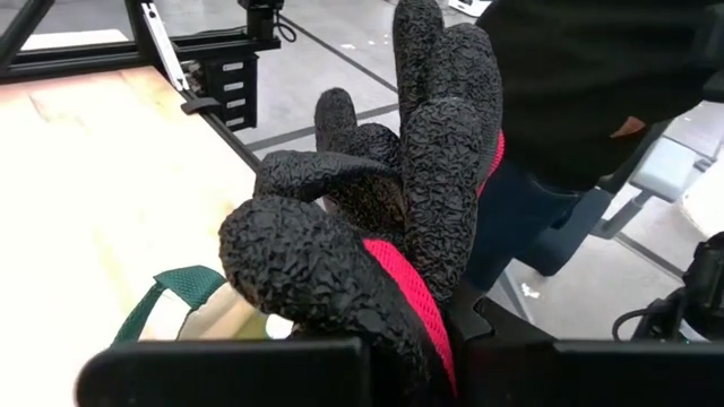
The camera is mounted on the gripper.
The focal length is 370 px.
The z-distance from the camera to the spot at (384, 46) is 135.0 in.
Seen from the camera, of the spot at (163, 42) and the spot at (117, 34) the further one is the spot at (117, 34).
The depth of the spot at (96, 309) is 13.4 in.
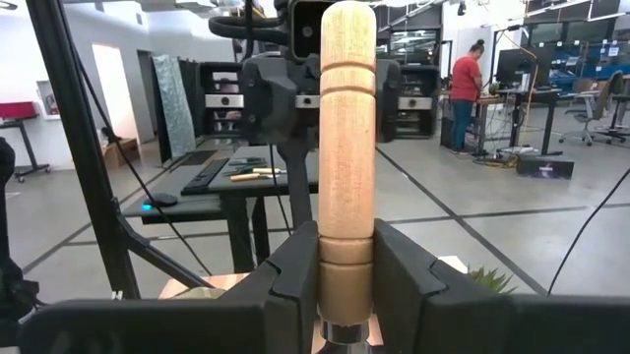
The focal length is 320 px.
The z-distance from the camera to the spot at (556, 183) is 143.3 in.
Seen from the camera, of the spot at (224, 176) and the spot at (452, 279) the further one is the spot at (224, 176).
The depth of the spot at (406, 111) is 9.9 in.
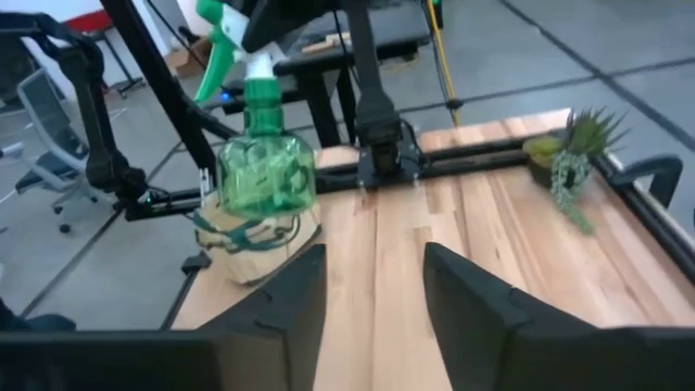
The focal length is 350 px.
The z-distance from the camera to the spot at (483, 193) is 24.9 in.
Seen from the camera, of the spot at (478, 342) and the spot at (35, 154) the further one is the spot at (35, 154).
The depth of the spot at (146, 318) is 69.5 in.
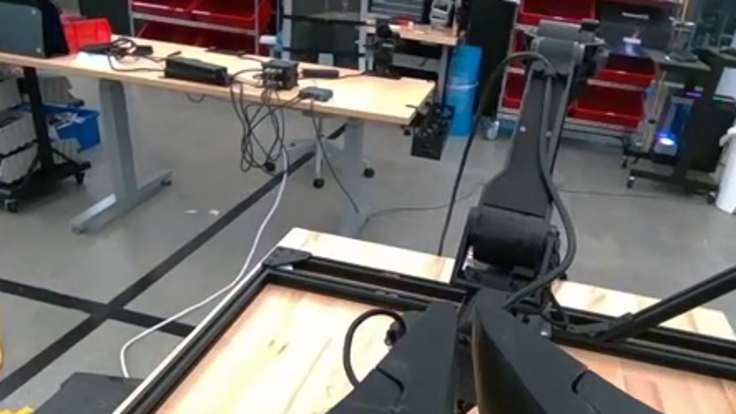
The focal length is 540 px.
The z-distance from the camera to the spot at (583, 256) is 110.0 in.
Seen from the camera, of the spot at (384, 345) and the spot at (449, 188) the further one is the spot at (449, 188).
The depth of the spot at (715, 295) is 25.4 in.
